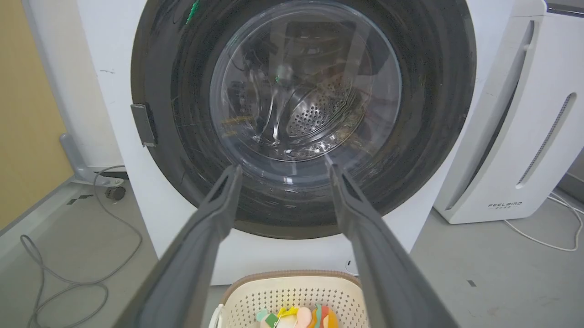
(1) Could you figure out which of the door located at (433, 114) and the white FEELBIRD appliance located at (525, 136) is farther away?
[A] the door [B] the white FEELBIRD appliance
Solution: B
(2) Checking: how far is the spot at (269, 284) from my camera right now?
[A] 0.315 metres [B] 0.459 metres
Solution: B
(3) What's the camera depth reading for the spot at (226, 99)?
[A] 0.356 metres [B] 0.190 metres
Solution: A
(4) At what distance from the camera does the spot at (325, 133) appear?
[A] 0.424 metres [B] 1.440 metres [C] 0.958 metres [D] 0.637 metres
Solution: A
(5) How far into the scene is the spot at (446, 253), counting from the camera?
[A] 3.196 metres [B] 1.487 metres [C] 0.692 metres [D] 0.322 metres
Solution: C
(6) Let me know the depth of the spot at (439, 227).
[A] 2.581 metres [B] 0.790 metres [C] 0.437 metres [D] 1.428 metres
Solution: B
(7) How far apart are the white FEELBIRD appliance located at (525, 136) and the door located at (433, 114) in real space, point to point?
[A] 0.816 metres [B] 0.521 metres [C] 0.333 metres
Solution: B
